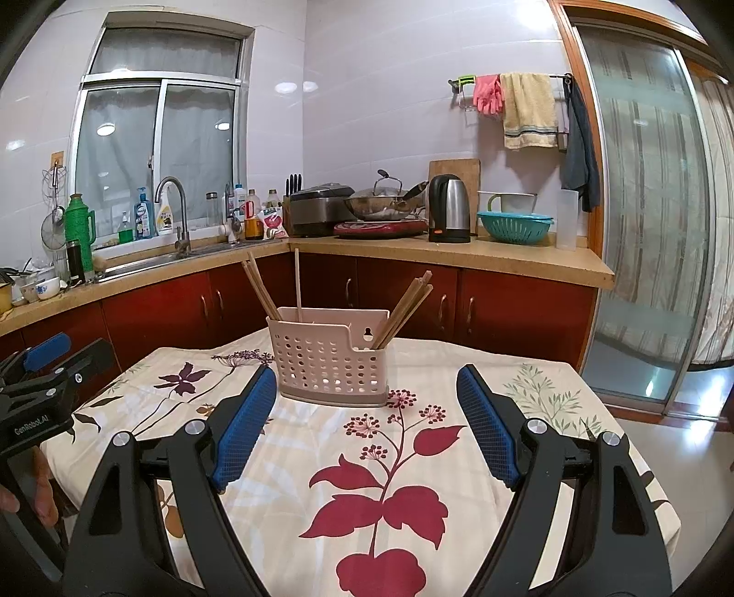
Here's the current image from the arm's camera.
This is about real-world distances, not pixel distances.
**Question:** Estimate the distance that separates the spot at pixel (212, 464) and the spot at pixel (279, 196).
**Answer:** 1.586 m.

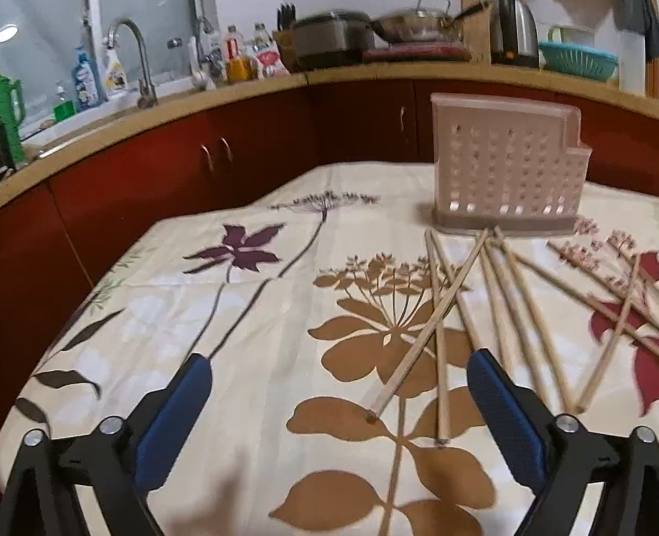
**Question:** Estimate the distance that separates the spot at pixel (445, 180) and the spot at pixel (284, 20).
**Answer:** 1.207 m.

